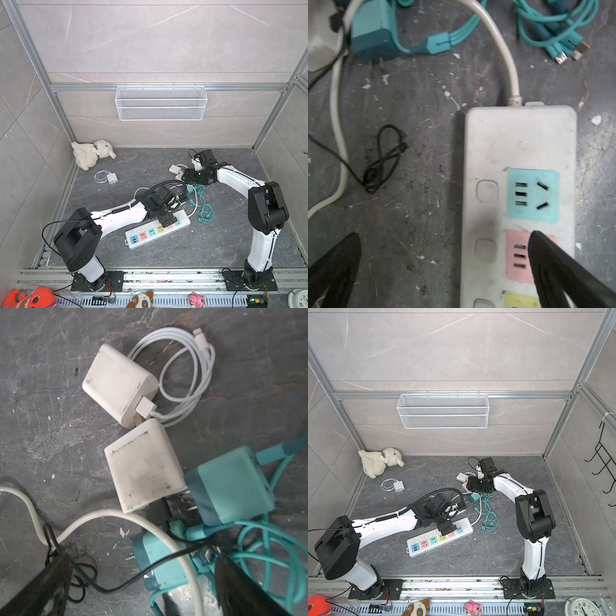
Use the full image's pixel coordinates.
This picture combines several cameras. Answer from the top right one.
Operator: would 1 inch of forward travel leave the gripper short of the power strip at <518, 139>
Options: No | Yes
Robot: Yes
Operator: Does the power strip at <518, 139> appear on the right-hand side relative to the gripper?
Options: No | Yes
Robot: Yes
Operator: how far is the power strip at <518, 139> off the gripper line vertically in the hand cam
Options: up by 1.4 inches | down by 1.4 inches
Robot: up by 1.4 inches
